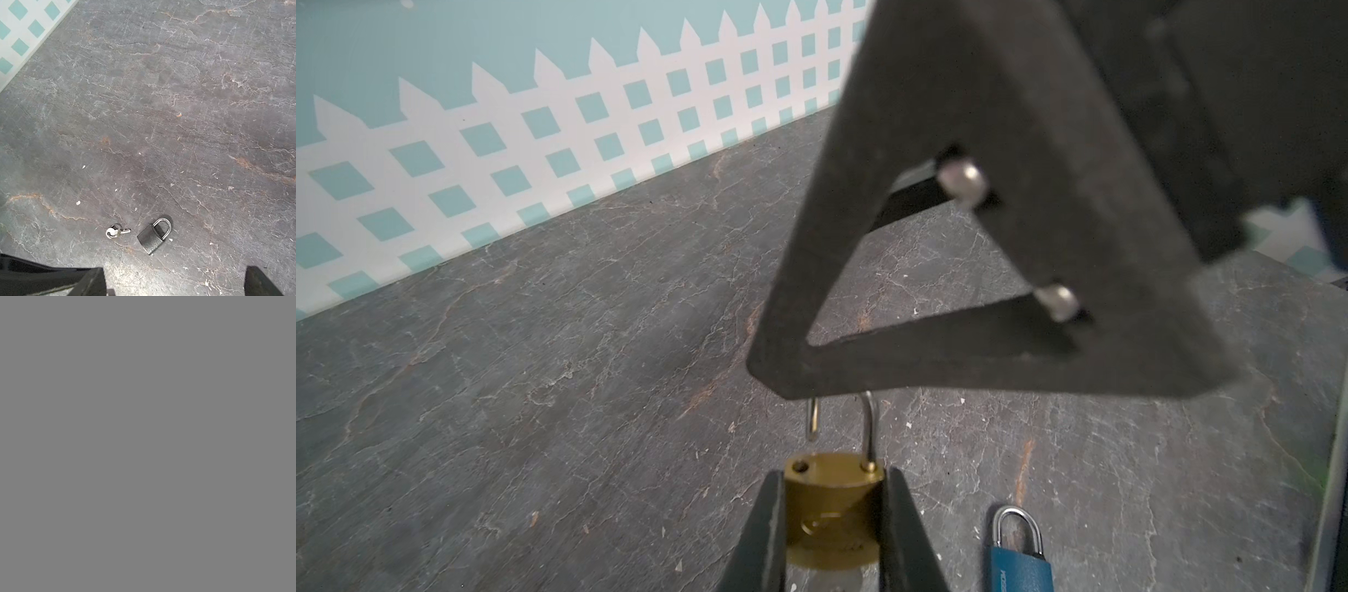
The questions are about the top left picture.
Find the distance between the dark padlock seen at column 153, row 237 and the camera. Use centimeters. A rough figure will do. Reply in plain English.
30 centimeters from the camera.
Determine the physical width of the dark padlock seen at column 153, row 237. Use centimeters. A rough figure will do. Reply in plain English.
roughly 3 centimeters
